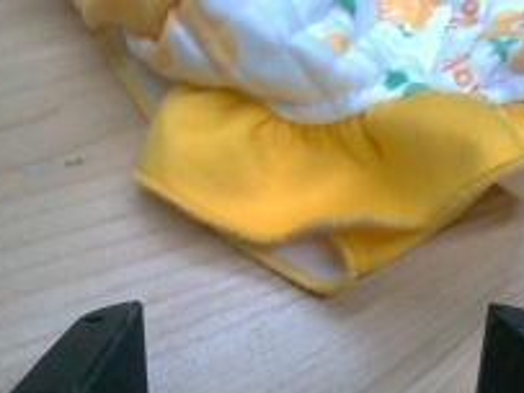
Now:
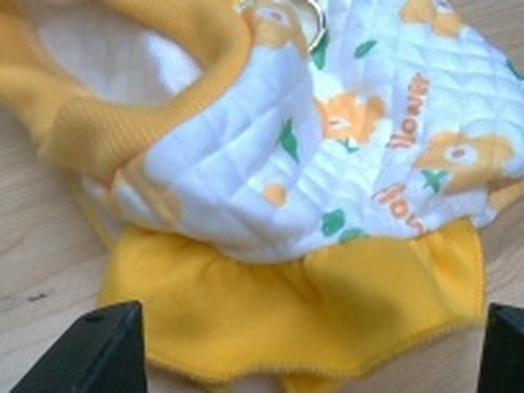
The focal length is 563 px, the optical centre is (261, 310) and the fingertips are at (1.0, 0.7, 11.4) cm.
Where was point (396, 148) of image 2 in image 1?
[456, 29]
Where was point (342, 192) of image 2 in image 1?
[402, 61]
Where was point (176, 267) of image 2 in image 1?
[226, 123]
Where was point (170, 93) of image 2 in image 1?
out of view
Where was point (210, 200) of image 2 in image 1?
[270, 37]
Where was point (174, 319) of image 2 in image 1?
[222, 174]
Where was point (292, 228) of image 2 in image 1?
[354, 79]
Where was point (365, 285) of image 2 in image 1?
[436, 126]
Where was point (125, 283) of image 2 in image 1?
[171, 135]
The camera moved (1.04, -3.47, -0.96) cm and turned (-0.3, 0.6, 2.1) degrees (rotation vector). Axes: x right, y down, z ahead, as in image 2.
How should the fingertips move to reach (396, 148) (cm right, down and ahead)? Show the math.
Same point in image 1: (456, 29)
Lens distortion: small
Corrected for the turn = (456, 29) rotated by (0.3, -0.6, -2.1) degrees = (439, 19)
Disparity in y = 19 - 148 = -129 px
Pixels from centre = 19 - 310 = -291 px
Depth = (focal length * move down - pixels from centre * move ahead) / disparity = (563 * (-3.47) - (-291) * (-0.96)) / (-129) = (-1953.61 - 279.36) / (-129) = -2232.97 / (-129) = 17.3 cm
Right of the camera = (x - centre x) * depth / focal length = (396 - 261) * 17.3 / 563 = 4.1 cm
Down from the camera = (y - centre y) * depth / focal length = (148 - 310) * 17.3 / 563 = -5.0 cm
Offset = (right, down, depth) - fingertips = (4.1, -5.0, 17.3) - (1.0, 0.7, 11.4) = (3.1, -5.7, 5.9) cm
Between the fingers? no
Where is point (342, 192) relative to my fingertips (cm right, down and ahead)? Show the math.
Same point in image 1: (402, 61)
Lens distortion: small
Corrected for the turn = (402, 61) rotated by (0.3, -0.6, -2.1) degrees = (387, 53)
Disparity in y = 53 - 192 = -139 px
Pixels from centre = 53 - 310 = -257 px
Depth = (focal length * move down - pixels from centre * move ahead) / disparity = (563 * (-3.47) - (-257) * (-0.96)) / (-139) = (-1953.61 - 246.72) / (-139) = -2200.33 / (-139) = 15.8 cm
Right of the camera = (x - centre x) * depth / focal length = (342 - 261) * 15.8 / 563 = 2.3 cm
Down from the camera = (y - centre y) * depth / focal length = (192 - 310) * 15.8 / 563 = -3.3 cm
Offset = (right, down, depth) - fingertips = (2.3, -3.3, 15.8) - (1.0, 0.7, 11.4) = (1.3, -4.0, 4.4) cm
Between the fingers? no
